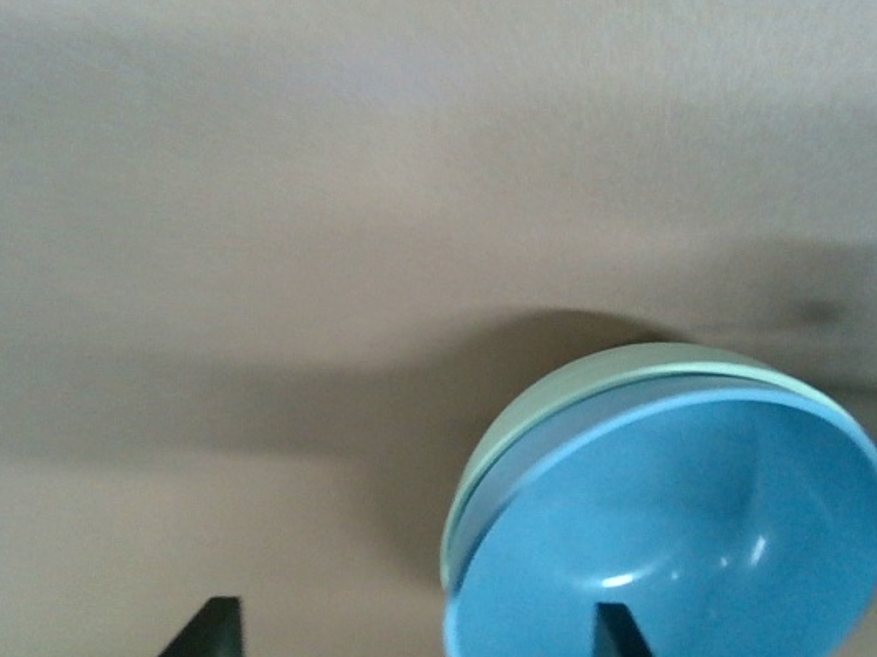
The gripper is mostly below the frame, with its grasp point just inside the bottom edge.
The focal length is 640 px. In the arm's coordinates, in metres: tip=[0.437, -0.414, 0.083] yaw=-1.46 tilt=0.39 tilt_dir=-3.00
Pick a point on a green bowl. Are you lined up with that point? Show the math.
Green bowl: pixel (579, 396)
Spot straight below the gripper: (426, 452)
Offset right in the picture ~ 0.045 m
Offset up in the picture ~ 0.049 m
Picture right, in the arm's axes = (cos(yaw), sin(yaw)) = (cos(-1.46), sin(-1.46)) = (0.111, -0.994)
Picture up, in the arm's axes = (-sin(yaw), cos(yaw)) = (0.994, 0.111)
Move = offset right * picture right + offset up * picture up = 0.045 * (0.111, -0.994) + 0.049 * (0.994, 0.111) = (0.054, -0.039) m
Goal = tip + move = (0.437, -0.414) + (0.054, -0.039) = (0.491, -0.453) m
Distance to move = sqrt(0.054**2 + (-0.039)**2) = 0.067 m
Lined up (within 0.02 m)? 0.067 >= 0.02, so no
